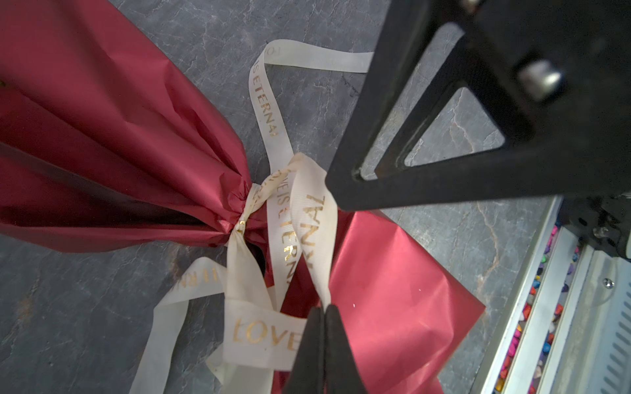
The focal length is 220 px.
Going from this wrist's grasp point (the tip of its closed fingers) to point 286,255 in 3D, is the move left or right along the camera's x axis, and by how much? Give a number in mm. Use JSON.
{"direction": "left", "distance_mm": 20}

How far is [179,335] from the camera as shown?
184mm

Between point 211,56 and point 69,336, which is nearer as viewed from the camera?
point 69,336

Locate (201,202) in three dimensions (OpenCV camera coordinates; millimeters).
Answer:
(-79, 6, 148)

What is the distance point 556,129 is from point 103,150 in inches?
7.82

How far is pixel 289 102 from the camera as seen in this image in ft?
0.79

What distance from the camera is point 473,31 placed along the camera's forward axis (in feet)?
0.16

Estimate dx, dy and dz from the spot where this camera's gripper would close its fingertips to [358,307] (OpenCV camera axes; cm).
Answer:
(2.6, 1.8, 4.9)

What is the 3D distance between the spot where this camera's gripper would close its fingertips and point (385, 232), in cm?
7.5

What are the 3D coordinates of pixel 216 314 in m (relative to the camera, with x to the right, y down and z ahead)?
(-0.088, 0.096, 0.190)

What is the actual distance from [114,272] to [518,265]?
38.2 centimetres

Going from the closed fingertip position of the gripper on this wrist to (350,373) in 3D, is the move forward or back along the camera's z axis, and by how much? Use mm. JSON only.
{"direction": "back", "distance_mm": 33}

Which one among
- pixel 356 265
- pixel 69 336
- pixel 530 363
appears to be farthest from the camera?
pixel 530 363

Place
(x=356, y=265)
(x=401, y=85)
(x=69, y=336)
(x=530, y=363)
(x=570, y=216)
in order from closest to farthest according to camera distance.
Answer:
(x=401, y=85), (x=356, y=265), (x=69, y=336), (x=530, y=363), (x=570, y=216)

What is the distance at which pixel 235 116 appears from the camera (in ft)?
0.76

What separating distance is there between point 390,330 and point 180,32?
0.34 metres

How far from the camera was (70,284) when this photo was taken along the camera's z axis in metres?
0.18

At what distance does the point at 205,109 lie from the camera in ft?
0.57

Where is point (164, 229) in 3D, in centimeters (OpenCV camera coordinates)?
(-10.0, 2.2, 14.3)

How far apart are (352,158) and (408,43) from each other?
35mm

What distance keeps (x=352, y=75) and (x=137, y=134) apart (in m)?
0.22

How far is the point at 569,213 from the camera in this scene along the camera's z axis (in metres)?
0.24

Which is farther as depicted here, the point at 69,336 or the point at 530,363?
the point at 530,363

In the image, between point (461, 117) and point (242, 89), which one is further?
point (461, 117)

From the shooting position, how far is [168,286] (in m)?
0.19

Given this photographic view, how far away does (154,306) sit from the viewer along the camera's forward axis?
7.35 inches

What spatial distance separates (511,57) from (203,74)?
26.9 centimetres
